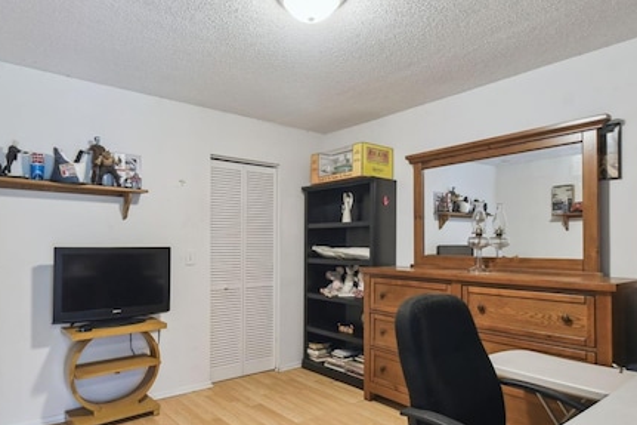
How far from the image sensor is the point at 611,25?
2.51 meters

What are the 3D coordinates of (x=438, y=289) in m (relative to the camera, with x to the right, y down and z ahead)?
(0.81, 0.54, 2.93)

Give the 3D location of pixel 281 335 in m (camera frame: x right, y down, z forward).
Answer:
(-0.38, 1.24, 4.14)

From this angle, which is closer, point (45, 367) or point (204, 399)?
point (45, 367)

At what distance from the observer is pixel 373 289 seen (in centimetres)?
338

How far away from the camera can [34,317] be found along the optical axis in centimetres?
271

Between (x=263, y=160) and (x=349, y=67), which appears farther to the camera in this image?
(x=263, y=160)

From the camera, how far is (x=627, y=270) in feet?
8.61

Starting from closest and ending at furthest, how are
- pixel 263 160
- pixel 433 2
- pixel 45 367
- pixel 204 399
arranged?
pixel 433 2 → pixel 45 367 → pixel 204 399 → pixel 263 160

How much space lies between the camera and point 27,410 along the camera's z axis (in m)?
2.64

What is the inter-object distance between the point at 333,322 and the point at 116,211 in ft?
7.82

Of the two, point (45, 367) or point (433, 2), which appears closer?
point (433, 2)

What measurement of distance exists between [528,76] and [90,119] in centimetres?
314

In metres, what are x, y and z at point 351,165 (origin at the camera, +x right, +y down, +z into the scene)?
(0.28, -0.41, 3.87)

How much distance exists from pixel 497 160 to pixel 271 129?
6.78 feet

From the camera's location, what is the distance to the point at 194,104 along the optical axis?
3.61 meters

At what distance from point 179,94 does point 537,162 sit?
8.78ft

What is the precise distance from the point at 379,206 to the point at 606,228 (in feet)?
5.27

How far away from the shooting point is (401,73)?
3.07 metres

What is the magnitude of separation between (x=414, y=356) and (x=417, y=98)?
2.63 m

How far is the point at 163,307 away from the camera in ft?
10.1

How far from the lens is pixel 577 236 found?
2777 mm

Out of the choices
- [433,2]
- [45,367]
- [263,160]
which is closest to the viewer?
[433,2]
